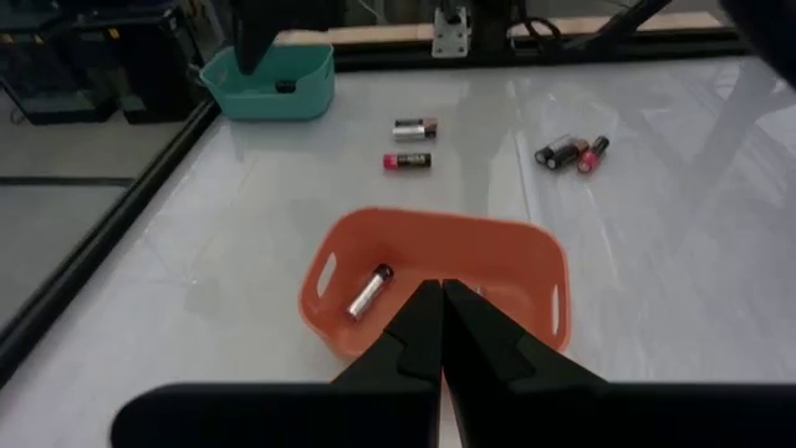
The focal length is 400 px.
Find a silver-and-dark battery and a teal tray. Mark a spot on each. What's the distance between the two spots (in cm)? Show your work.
Silver-and-dark battery: at (382, 274), depth ≈ 30.1 cm
Teal tray: at (250, 100), depth ≈ 47.8 cm
Gap across the image ≈ 24.9 cm
Depth gap = 47.8 - 30.1 = 17.7 cm
Distance = √(gap across the image² + depth gap²) = √(24.9² + 17.7²) = 30.5 cm
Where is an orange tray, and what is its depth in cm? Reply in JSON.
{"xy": [501, 255], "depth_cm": 27.9}
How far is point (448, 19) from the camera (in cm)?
62.1
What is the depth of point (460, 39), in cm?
57.8
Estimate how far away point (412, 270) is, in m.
0.31
